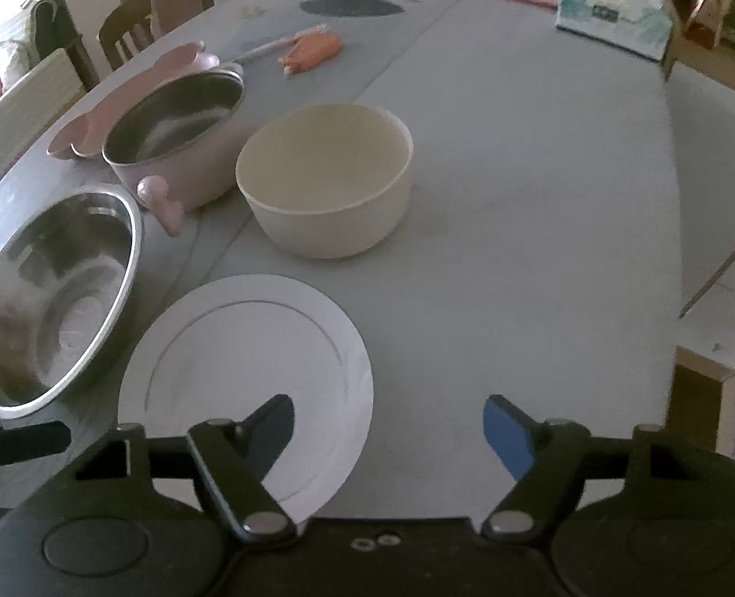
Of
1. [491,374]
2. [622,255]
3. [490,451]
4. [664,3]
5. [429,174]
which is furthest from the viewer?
[664,3]

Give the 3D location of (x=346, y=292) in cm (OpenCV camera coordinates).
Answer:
(-1.4, -0.4, 27.0)

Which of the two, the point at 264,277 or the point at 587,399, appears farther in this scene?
the point at 264,277

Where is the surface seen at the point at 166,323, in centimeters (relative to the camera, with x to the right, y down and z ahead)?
(-14.2, 1.7, 26.9)

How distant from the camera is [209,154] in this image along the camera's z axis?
0.872ft

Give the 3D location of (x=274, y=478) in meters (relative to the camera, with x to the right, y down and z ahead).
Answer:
(-0.052, 0.099, 0.212)

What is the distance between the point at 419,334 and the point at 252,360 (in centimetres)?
10.4

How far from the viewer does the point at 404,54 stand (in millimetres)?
434

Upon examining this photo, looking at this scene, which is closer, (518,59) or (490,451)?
(490,451)

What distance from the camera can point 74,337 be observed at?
0.273m

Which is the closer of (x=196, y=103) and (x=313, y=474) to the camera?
(x=313, y=474)

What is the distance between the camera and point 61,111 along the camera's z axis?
4.656 ft

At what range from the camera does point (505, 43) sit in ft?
1.452

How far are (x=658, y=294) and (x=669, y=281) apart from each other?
0.019 metres

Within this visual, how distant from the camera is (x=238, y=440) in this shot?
0.093 m

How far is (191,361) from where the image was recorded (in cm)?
25.4

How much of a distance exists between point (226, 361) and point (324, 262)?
0.093 meters

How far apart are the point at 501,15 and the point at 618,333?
0.519m

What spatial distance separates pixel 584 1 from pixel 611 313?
472 mm

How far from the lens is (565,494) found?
0.060 meters

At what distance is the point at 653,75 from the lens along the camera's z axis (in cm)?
40.3

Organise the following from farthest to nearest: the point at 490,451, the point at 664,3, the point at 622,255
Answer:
1. the point at 664,3
2. the point at 622,255
3. the point at 490,451

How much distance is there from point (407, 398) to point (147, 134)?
0.308m
